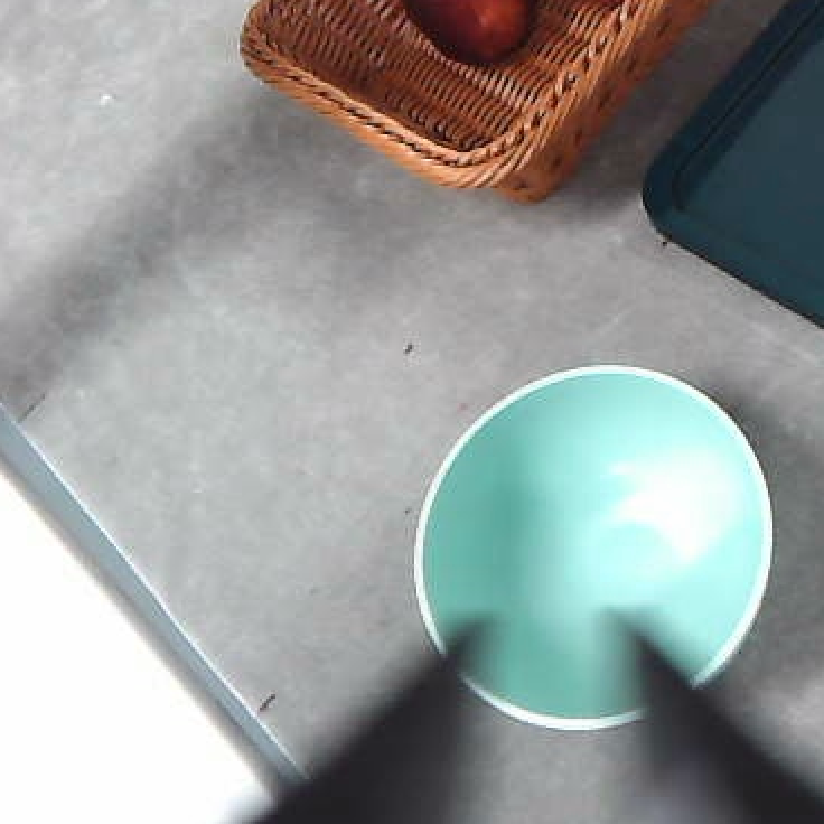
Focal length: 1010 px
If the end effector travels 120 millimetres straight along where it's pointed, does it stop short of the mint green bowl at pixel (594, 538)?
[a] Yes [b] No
a
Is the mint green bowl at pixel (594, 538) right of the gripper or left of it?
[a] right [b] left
a
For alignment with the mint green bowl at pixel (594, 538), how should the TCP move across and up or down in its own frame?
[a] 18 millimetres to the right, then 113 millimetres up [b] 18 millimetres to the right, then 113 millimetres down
b
